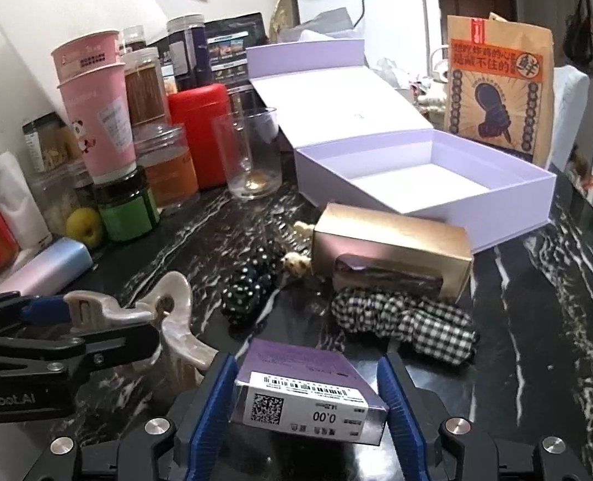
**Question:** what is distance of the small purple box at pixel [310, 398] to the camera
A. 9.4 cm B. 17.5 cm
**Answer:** A

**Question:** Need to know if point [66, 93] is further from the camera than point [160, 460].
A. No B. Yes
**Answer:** B

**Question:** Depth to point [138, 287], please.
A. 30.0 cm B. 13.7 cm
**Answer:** A

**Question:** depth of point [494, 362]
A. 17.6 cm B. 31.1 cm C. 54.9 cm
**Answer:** A

